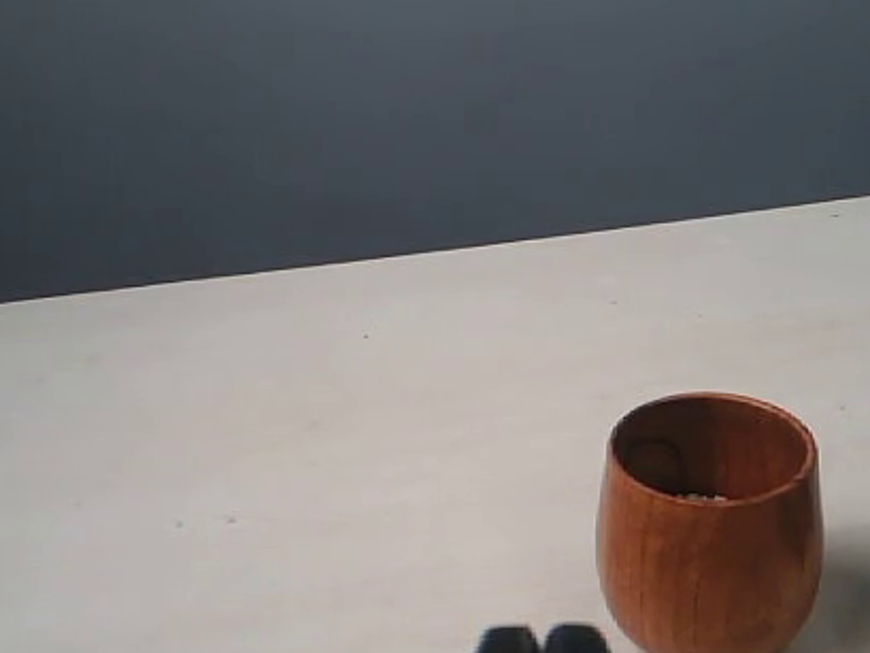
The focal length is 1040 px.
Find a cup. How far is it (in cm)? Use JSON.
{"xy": [709, 505], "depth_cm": 31.1}
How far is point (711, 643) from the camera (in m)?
0.34
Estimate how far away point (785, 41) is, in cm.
93.7
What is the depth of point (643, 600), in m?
0.34
